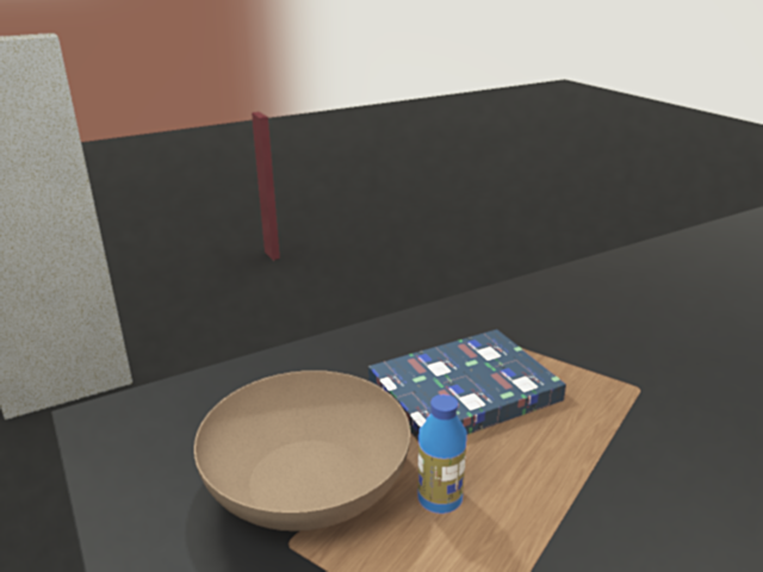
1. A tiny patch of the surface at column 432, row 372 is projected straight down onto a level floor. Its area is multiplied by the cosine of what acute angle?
0°
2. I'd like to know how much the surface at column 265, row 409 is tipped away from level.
54°
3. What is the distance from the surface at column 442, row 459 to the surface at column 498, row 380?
25.4 cm
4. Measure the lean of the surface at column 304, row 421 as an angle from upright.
52°
